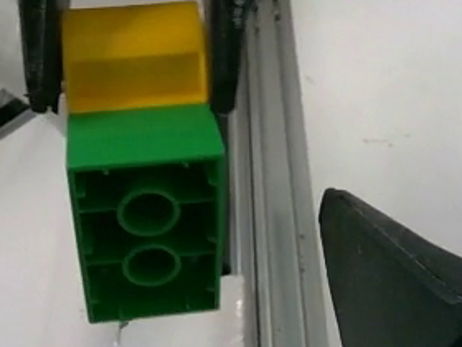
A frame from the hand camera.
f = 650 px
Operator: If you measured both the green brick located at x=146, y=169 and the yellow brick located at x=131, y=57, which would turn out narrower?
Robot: the yellow brick
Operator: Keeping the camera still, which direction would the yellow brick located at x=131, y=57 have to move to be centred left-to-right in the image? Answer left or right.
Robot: right
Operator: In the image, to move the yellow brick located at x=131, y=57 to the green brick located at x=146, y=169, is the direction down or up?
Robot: down
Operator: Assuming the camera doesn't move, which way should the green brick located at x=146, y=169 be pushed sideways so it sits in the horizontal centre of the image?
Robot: right
